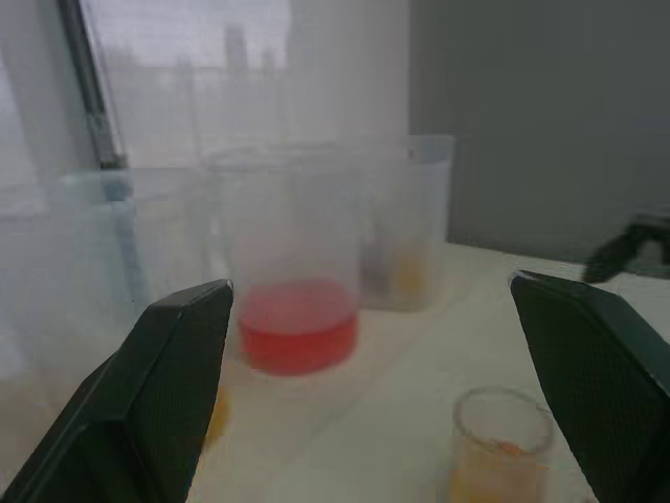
Which has the larger distance to the camera, the spot at pixel x=531, y=339 or the spot at pixel x=602, y=370? The spot at pixel x=531, y=339.
Let me check the distance from the spot at pixel x=570, y=347 to the spot at pixel x=562, y=327. Roughly 4 mm.
I'd like the distance from the camera to the spot at pixel x=342, y=427. Roughly 439 mm.
Is the camera closer to the spot at pixel x=562, y=327 than to the spot at pixel x=62, y=106? (Y/N) Y.
Quick check: how far is the spot at pixel x=342, y=427 from the spot at pixel x=602, y=370? Roughly 409 mm.
i need the depth for the spot at pixel x=570, y=347 Roughly 76 mm.
Where along the depth axis is the spot at pixel x=185, y=327, counting from the camera? Roughly 74 mm.
Estimate the true distance between the spot at pixel x=62, y=106 and the spot at pixel x=185, y=327. Roughly 512 mm.
